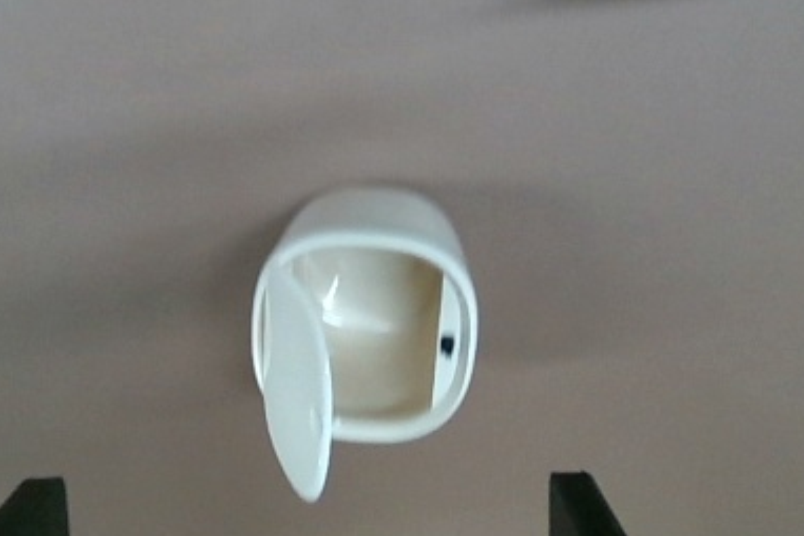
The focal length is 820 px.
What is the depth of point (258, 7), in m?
0.565
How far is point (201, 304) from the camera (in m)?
0.625
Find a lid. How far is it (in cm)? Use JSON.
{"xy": [300, 402], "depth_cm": 46.2}
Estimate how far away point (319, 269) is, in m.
0.572
